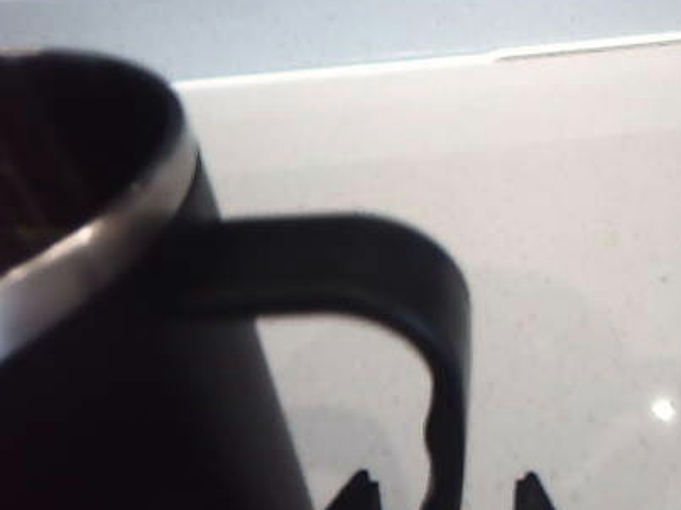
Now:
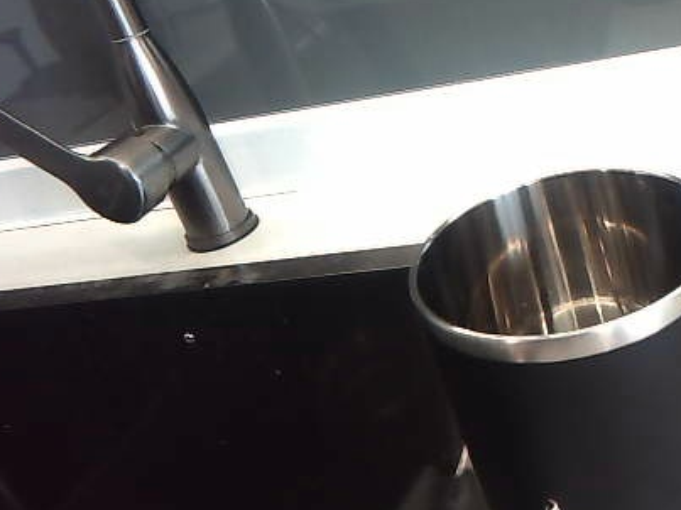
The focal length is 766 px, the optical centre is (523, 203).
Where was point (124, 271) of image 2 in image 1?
out of view
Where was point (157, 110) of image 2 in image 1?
out of view
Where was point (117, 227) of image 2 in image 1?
out of view
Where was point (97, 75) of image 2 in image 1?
out of view
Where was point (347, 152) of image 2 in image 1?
out of view
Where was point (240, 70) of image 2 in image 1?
out of view
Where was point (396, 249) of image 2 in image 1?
out of view
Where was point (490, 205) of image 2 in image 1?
out of view
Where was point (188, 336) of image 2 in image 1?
out of view
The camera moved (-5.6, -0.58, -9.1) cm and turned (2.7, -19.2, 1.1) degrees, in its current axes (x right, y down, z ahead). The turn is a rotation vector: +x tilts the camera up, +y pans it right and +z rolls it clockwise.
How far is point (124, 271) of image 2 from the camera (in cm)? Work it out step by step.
Match in image 1: out of view, so can't triangulate
Depth by eye ≈ 49.9 cm
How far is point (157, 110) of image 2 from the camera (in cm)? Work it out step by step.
Match in image 1: out of view, so can't triangulate
Depth by eye ≈ 47.8 cm
